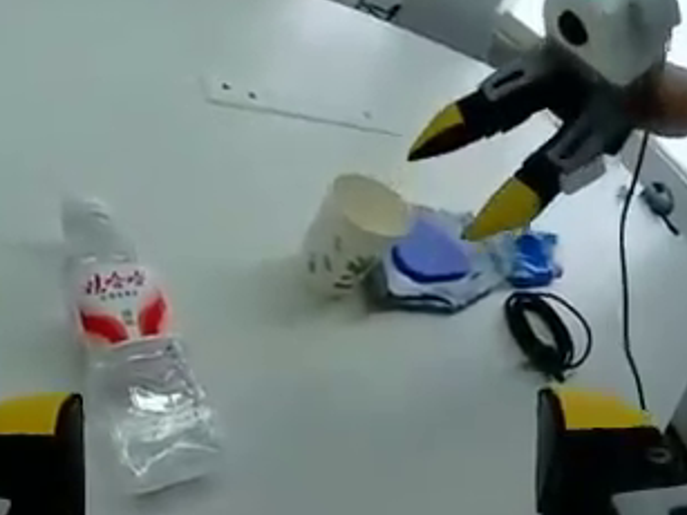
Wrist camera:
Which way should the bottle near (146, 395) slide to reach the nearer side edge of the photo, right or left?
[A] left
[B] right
A
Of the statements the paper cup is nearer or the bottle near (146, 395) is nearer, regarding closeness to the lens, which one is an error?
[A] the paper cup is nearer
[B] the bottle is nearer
A
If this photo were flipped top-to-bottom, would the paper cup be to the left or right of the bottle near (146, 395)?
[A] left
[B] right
B
